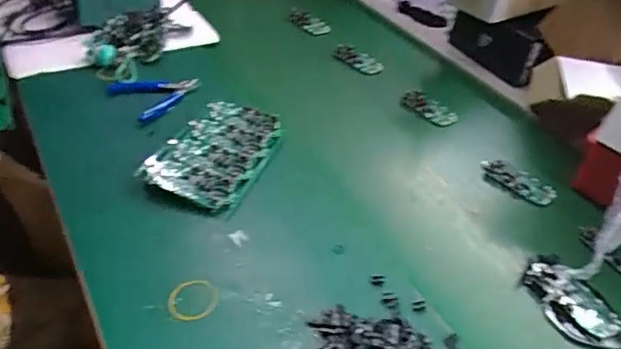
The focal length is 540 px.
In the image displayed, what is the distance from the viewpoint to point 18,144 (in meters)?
0.79

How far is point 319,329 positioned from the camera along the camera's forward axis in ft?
1.66

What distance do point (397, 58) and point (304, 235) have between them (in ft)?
1.56

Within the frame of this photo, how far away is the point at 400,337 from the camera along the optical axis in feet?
1.65

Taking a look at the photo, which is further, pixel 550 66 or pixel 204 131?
pixel 550 66

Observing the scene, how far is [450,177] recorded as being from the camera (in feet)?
2.44

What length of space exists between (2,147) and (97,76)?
0.19 meters

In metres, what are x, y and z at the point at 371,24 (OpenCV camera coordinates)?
(0.127, -0.311, 1.133)

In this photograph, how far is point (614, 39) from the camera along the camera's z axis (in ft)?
2.89

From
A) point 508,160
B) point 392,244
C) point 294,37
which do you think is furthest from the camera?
point 294,37

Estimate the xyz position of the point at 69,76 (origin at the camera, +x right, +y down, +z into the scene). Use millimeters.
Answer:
(-371, -151, 828)

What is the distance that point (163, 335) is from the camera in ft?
1.62

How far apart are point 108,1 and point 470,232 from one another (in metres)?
0.70

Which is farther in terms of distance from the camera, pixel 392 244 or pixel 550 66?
pixel 550 66

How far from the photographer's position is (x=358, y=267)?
56.9 cm

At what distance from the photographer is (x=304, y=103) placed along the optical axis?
3.143 ft

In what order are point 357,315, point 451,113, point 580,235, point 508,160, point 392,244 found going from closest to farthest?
point 357,315 → point 392,244 → point 580,235 → point 508,160 → point 451,113

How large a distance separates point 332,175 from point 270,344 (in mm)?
262

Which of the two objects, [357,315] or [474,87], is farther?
[474,87]

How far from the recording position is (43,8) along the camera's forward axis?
0.99 metres

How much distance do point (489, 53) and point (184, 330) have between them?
755 millimetres

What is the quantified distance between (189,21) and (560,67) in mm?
618

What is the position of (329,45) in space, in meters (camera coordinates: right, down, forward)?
(0.036, -0.246, 1.041)
